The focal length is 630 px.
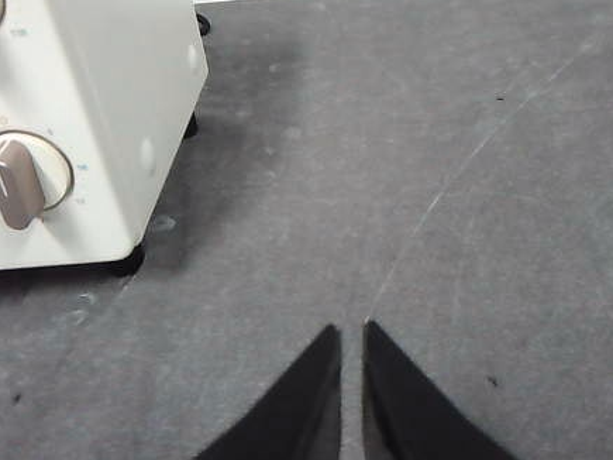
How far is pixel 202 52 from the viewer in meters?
0.434

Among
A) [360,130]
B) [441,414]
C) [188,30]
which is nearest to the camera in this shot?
[441,414]

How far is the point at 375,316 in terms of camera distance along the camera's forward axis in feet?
0.940

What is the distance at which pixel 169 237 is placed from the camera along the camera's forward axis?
13.86 inches

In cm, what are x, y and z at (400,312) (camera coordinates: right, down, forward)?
(4.3, 3.7, 28.7)

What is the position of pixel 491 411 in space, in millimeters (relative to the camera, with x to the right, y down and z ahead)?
(70, 68, 241)

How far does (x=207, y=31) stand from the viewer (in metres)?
0.613

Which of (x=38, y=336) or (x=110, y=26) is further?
(x=38, y=336)

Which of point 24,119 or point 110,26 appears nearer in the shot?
point 24,119

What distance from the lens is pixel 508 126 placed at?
40.7cm

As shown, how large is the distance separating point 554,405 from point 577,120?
0.757ft

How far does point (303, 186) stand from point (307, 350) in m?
0.272

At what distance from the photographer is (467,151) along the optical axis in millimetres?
389

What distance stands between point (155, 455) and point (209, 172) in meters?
0.197

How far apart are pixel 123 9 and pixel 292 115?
0.179 meters

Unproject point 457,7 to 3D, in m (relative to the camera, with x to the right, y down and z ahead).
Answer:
(0.146, -0.216, 0.599)

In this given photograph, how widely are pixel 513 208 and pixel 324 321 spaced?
126 mm

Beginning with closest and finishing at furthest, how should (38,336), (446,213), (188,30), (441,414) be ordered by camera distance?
(441,414) → (38,336) → (446,213) → (188,30)

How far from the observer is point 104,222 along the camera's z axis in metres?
0.285

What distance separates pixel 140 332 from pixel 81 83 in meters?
0.114

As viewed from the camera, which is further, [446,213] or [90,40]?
[446,213]

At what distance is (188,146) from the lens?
17.07 inches

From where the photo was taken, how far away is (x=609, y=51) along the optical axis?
482 mm
